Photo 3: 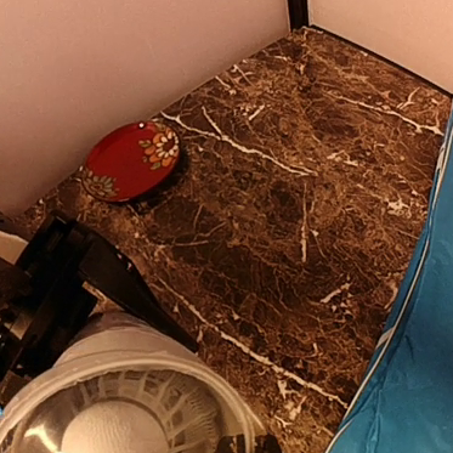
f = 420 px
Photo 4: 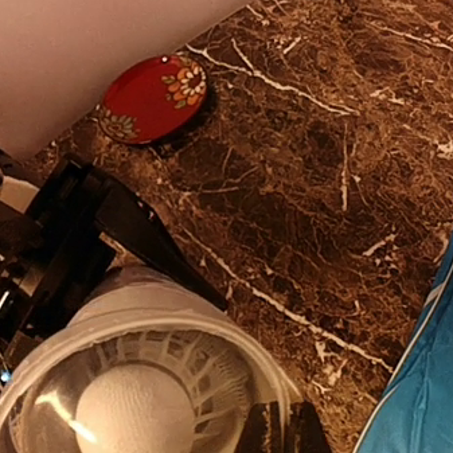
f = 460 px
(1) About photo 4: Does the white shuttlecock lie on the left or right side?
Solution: left
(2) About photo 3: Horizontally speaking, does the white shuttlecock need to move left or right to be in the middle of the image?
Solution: right
